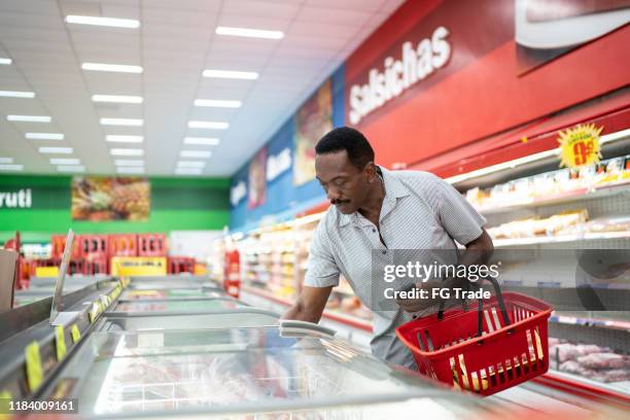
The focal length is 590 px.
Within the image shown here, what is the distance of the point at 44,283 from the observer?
5.78 meters

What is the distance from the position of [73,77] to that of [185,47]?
240 centimetres

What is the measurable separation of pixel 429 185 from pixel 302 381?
3.23ft

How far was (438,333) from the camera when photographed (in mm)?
1938

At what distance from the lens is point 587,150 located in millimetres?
3508

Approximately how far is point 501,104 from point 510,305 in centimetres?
364

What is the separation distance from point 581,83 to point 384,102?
3.54 metres

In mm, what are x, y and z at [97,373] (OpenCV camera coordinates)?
(-498, 373, 1360)

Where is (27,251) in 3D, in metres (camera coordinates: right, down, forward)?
(-9.29, 1.35, 19.19)

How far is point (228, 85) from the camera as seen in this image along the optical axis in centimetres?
1025

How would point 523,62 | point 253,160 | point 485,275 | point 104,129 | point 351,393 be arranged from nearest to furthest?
point 351,393
point 485,275
point 523,62
point 104,129
point 253,160

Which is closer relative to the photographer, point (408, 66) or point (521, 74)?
point (521, 74)

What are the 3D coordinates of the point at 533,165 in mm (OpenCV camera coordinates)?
(1621, -332, 4406)

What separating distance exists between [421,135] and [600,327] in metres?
3.15

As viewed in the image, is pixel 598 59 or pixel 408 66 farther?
pixel 408 66

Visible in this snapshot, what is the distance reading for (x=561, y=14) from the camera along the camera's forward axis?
4.40 meters

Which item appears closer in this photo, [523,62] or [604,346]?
[604,346]

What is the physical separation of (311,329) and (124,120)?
11.6 metres

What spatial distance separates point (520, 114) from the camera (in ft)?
16.3

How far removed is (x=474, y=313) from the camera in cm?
196

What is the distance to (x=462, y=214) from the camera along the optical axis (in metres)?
2.09

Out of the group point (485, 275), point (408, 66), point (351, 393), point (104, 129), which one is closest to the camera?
point (351, 393)

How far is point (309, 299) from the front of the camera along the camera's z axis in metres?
2.24
